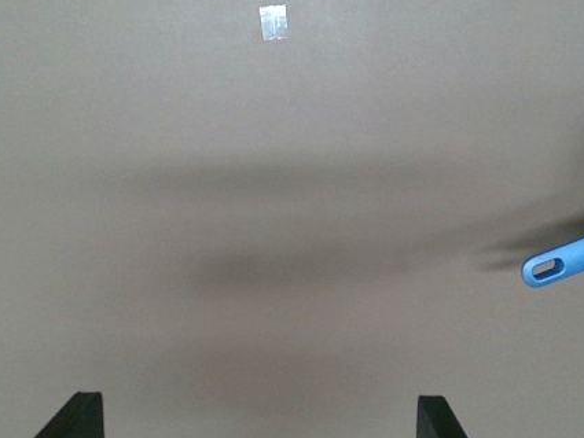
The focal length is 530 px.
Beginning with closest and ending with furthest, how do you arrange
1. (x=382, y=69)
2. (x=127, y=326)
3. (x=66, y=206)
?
(x=382, y=69)
(x=66, y=206)
(x=127, y=326)

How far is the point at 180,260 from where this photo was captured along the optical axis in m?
0.565

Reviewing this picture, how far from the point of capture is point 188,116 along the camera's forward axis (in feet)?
1.711

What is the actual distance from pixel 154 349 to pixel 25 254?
0.171 m

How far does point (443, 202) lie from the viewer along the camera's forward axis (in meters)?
0.546

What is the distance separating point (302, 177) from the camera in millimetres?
538

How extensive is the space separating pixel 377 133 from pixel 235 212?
6.44 inches

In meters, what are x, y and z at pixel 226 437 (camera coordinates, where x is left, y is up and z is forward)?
(0.076, -0.252, 0.620)

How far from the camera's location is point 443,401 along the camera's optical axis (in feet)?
0.462

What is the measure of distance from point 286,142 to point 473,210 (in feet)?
0.674

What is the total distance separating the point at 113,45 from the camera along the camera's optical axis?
1.651 feet

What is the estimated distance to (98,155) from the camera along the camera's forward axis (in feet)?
1.751

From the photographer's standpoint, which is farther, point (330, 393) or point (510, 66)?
point (330, 393)

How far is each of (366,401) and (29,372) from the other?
1.251 ft

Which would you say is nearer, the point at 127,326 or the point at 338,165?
the point at 338,165

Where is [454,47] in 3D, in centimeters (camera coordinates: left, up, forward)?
(-15.5, 16.4, 50.2)

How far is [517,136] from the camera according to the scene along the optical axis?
52.7cm

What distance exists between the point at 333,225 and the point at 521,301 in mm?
223

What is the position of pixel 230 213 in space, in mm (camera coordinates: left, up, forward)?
(64, 6, 549)

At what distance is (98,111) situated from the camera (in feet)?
1.711

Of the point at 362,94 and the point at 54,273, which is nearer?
the point at 362,94

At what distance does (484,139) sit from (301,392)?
1.108ft

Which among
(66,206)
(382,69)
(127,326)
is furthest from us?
(127,326)
